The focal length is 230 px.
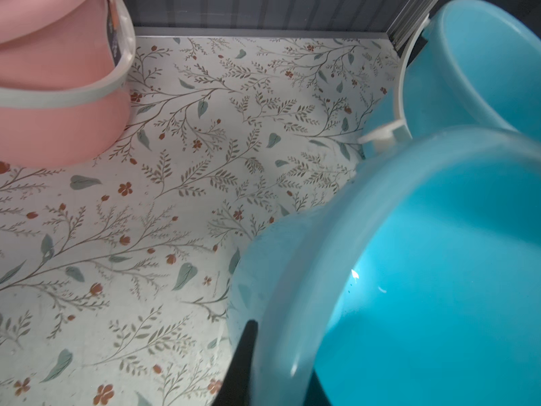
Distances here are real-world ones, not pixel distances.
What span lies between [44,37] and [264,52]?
34.4 cm

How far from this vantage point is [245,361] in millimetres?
68

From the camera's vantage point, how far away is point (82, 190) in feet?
0.88

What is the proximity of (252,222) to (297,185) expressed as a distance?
91 mm

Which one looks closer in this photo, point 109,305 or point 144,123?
point 109,305

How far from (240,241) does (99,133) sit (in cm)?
19.8

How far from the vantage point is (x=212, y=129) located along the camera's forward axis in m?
0.34

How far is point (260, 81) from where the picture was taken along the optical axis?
39.6cm

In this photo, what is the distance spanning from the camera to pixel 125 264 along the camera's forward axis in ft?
0.84

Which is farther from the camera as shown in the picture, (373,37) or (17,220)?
(373,37)

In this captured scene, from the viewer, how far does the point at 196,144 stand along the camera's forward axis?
32.6cm

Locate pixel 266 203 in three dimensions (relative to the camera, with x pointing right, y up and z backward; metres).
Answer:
(-0.005, 0.000, -0.327)

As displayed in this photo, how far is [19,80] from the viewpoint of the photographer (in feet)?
0.49

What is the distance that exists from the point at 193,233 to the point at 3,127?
18.5 centimetres

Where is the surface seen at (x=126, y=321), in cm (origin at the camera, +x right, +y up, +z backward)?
(-15.3, -11.8, -24.0)

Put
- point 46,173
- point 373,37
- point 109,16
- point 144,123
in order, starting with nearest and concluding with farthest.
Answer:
point 109,16, point 46,173, point 144,123, point 373,37

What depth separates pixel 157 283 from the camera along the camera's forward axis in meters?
0.26

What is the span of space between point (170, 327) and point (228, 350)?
2.69 inches

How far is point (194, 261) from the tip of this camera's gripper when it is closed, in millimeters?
204

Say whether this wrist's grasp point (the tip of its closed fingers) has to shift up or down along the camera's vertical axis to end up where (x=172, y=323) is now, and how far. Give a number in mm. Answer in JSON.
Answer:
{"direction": "down", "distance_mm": 75}

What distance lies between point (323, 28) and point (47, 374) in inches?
26.86

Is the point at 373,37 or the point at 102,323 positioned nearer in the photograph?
the point at 102,323

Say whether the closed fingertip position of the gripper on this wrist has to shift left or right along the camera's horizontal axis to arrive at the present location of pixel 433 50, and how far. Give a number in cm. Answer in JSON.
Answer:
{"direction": "right", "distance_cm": 17.3}

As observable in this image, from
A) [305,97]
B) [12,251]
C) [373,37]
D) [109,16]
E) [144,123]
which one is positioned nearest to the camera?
[109,16]

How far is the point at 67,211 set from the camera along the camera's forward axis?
0.26 meters

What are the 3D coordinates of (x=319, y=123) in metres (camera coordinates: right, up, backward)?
(0.087, 0.131, -0.402)

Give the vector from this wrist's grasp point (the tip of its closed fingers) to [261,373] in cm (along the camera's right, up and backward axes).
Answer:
(-0.2, 0.7, 3.4)
